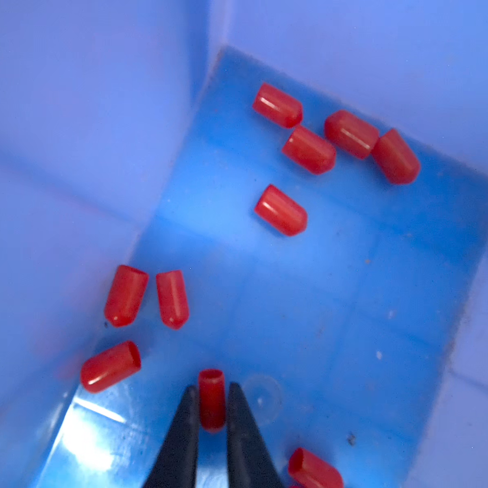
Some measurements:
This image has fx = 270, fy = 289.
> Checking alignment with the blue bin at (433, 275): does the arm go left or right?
right
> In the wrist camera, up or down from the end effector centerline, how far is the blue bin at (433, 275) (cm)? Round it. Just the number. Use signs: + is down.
-3
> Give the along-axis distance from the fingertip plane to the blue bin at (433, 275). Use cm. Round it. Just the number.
3
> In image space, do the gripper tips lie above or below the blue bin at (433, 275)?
below
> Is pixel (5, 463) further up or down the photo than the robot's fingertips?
down
